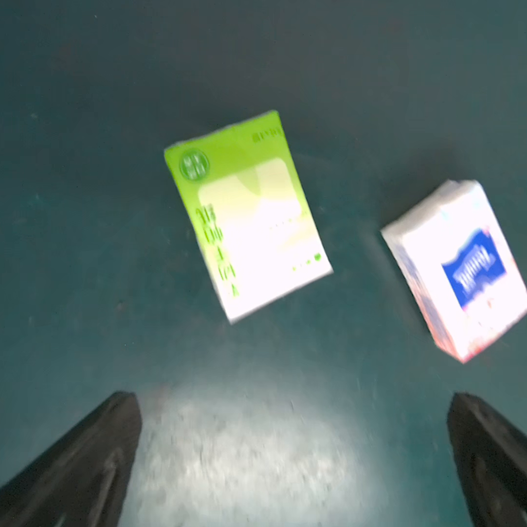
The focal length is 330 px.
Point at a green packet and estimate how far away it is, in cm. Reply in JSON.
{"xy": [247, 214], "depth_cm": 14.0}
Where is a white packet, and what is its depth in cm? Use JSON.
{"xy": [457, 270], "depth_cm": 16.4}
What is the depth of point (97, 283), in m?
0.153
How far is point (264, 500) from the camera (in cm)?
17.8
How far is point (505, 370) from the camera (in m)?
0.207
